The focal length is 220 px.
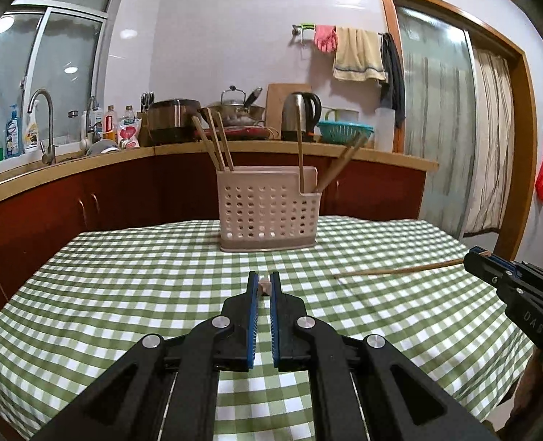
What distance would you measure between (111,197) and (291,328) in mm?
823

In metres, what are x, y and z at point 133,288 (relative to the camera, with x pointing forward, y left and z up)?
(0.276, 0.206, -0.101)

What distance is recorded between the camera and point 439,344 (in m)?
0.182

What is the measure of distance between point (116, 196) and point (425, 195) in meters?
1.865

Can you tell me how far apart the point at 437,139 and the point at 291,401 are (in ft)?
5.877

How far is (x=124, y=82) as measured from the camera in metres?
1.060

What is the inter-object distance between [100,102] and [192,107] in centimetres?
70.1

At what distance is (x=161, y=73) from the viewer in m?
1.251

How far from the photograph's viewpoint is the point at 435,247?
424 mm

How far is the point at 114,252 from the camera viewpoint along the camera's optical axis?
0.370 metres

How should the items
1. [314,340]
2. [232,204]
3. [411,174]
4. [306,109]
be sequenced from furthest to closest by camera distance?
1. [306,109]
2. [411,174]
3. [232,204]
4. [314,340]

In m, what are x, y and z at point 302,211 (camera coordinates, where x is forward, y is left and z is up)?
(0.397, -0.055, 0.016)

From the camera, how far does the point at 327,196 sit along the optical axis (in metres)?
0.763

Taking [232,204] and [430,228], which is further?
[430,228]

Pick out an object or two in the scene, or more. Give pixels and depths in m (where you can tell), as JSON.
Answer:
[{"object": "chopstick", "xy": [264, 286]}, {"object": "perforated utensil holder", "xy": [268, 215], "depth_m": 0.384}, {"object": "bench", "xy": [119, 280], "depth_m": 0.289}]

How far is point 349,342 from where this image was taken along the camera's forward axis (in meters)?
0.065

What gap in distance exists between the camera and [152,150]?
82.7cm

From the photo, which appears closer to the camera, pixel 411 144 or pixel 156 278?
pixel 156 278
